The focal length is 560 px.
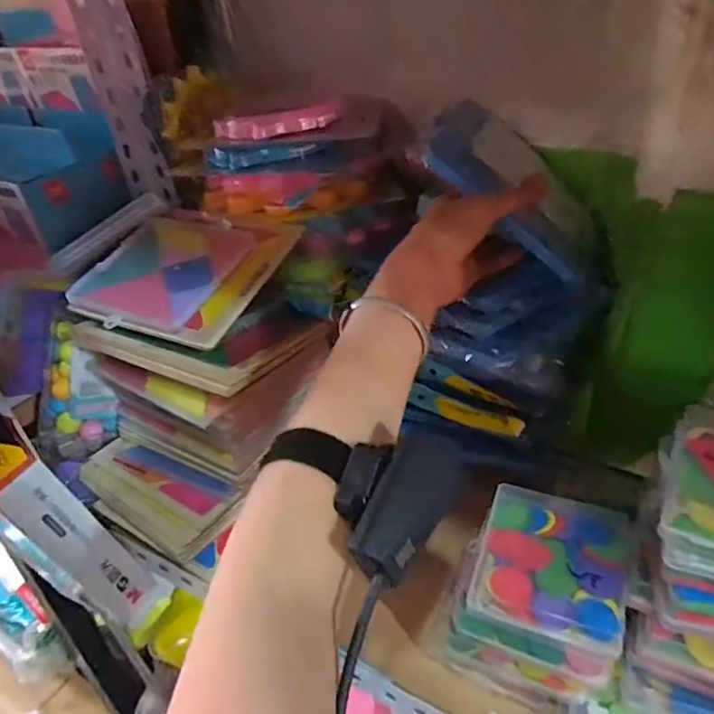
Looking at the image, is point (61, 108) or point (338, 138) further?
point (61, 108)

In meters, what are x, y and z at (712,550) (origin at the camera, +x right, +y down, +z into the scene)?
(0.175, 0.096, 0.276)

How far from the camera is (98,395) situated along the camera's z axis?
510 mm

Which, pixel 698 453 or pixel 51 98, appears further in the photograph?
pixel 51 98

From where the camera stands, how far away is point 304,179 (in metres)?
0.506

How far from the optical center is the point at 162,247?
48.4 centimetres

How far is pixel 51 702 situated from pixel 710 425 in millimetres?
1035

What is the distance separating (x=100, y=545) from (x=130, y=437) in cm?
10.4

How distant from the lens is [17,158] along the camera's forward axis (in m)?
0.662

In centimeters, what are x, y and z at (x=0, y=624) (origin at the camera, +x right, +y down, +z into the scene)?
(-47.9, 36.0, 75.4)

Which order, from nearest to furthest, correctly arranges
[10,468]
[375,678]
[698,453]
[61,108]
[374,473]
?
1. [374,473]
2. [698,453]
3. [375,678]
4. [10,468]
5. [61,108]

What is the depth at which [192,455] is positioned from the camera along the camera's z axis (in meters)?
0.496

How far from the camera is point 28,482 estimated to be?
0.403 m

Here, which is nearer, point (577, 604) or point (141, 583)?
point (577, 604)

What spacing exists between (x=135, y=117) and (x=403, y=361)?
40.4cm

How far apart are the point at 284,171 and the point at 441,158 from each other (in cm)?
15.8

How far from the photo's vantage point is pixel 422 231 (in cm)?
37.1

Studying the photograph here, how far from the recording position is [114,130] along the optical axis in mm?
556

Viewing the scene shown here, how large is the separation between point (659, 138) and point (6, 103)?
0.750 metres

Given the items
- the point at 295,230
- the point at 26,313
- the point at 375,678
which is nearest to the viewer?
the point at 375,678

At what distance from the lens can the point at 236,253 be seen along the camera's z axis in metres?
0.483

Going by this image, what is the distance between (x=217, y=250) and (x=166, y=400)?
13.8cm

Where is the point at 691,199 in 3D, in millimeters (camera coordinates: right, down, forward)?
(236, -111, 396)
